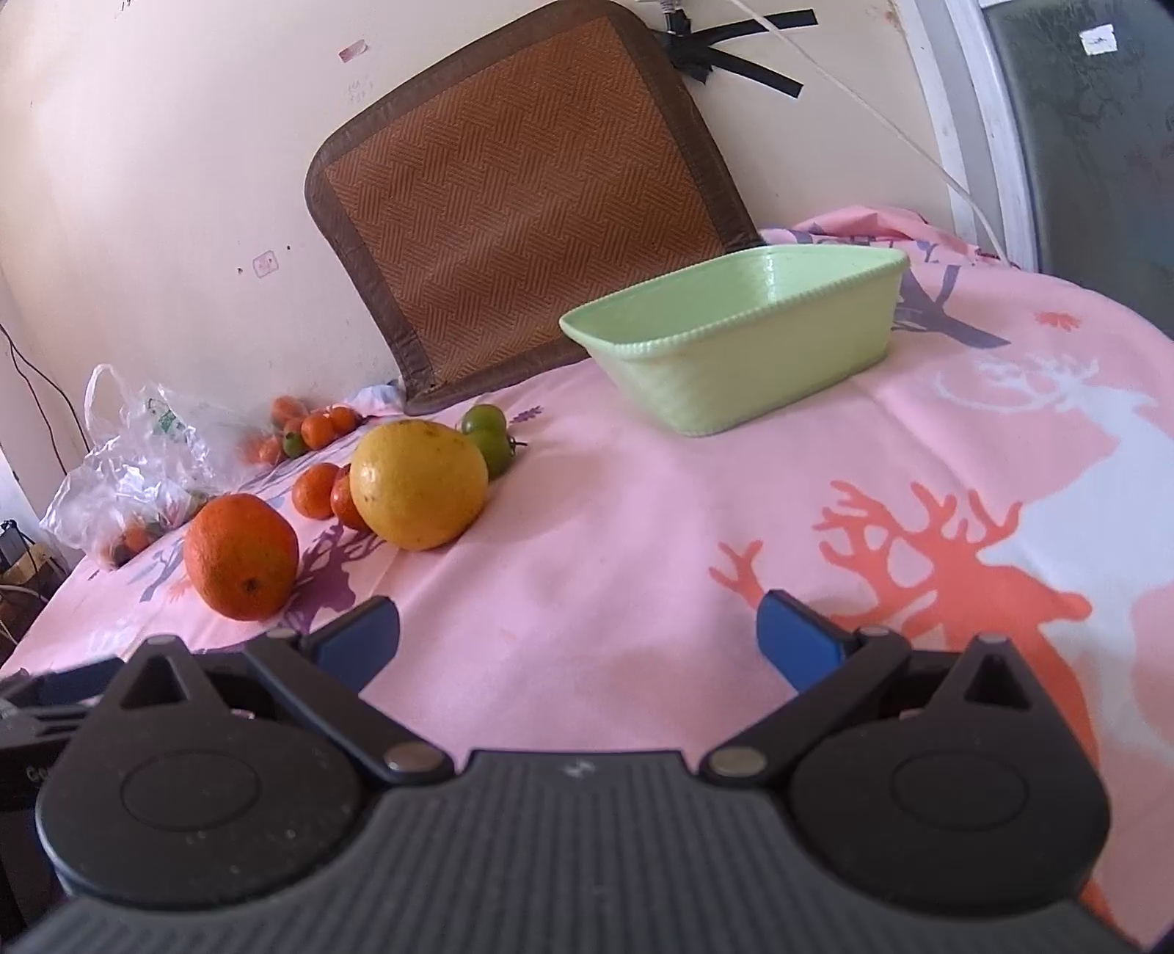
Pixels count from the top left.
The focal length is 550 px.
Prompt: Depth to the brown woven cushion at (513, 199), please. In mm, please. A rough figure will do. If something is missing from the image, reply "None".
Response: 478 millimeters

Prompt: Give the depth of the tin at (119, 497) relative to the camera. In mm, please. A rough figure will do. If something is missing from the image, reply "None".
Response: None

Prompt: Find the depth of the pale green tray. In mm, please. A rough figure will do. If something is missing from the image, reply "None".
Response: 217 millimeters

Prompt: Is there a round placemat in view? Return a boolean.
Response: false

Prompt: Where in the image can you see a big orange? If something is missing from the image, reply "None".
Response: (241, 556)

Prompt: Find a yellow citrus fruit and give the pixel. If something is missing from the image, reply "None".
Response: (418, 484)

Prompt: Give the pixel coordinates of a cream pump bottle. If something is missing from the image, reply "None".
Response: None

